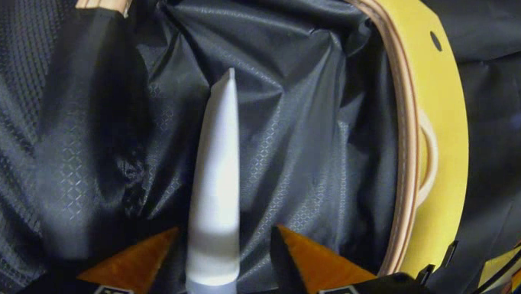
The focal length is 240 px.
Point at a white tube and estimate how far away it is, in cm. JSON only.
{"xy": [212, 265], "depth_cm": 11.1}
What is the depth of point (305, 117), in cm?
19.3
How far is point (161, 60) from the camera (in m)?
0.156
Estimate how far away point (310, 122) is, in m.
0.194
